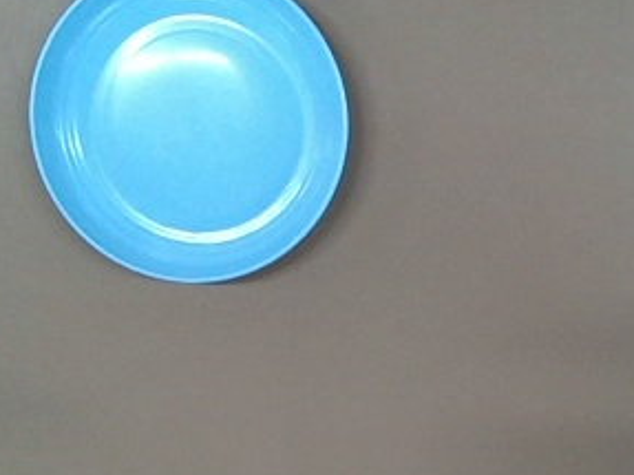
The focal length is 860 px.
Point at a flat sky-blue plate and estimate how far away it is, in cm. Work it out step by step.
Position in the image: (188, 122)
Endpoints: (73, 3), (306, 236)
Size in the image = √((306 - 73)² + (236 - 3)²) = 330 px
Real size ≈ 20.1 cm
Depth = focal length × real size / size in the image = 860 × 20.1 / 330 = 52.4 cm
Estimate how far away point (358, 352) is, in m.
0.576
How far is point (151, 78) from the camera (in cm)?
54.1
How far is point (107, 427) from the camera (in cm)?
59.2
